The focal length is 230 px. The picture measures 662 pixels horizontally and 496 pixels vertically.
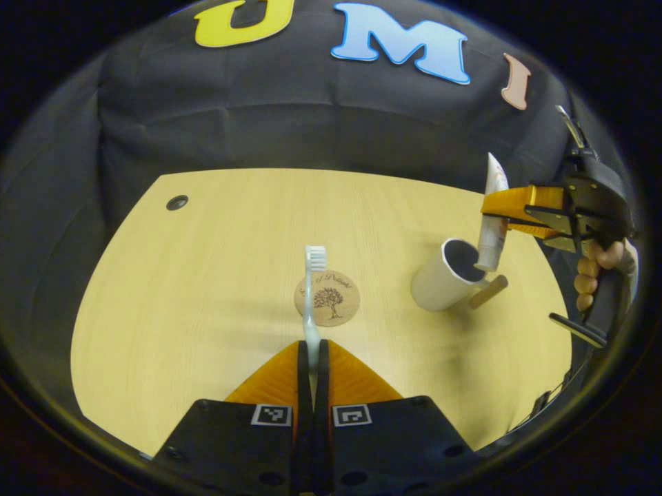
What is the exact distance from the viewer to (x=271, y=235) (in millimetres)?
414

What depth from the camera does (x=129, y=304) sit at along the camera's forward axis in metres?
0.264

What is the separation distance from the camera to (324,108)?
1.838ft

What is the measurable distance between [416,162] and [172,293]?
0.820m

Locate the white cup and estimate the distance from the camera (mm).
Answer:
[447,276], 263 mm

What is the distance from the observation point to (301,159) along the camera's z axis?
0.703 metres

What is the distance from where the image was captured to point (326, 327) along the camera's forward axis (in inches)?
11.75

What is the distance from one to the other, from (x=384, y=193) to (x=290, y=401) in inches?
22.46

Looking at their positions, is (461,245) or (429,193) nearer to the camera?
(461,245)

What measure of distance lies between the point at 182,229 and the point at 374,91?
2.241 ft

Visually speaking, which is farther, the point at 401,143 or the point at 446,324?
the point at 401,143

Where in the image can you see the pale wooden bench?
[203,288]

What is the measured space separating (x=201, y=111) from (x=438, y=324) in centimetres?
94.6

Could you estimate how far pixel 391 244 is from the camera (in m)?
0.429

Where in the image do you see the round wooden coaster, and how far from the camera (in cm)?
(332, 300), 32.5 cm

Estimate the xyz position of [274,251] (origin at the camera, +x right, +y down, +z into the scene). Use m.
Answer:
(-0.101, 0.008, 0.386)

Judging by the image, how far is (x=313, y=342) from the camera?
0.141 metres

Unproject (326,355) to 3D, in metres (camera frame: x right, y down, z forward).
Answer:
(-0.002, 0.075, 0.122)

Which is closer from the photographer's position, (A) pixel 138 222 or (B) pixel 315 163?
(A) pixel 138 222

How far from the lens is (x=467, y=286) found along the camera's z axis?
250mm
